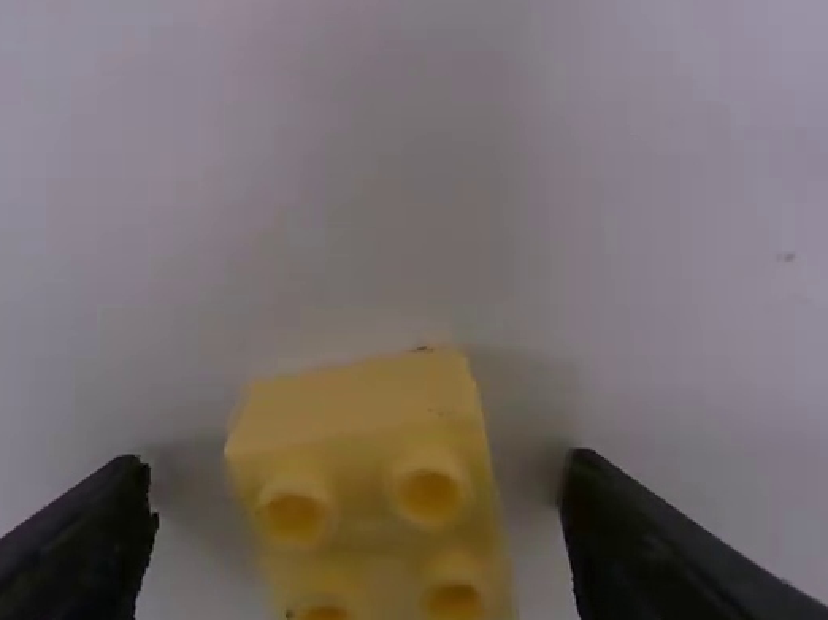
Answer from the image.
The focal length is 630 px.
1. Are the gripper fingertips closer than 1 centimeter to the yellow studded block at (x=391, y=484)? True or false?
false
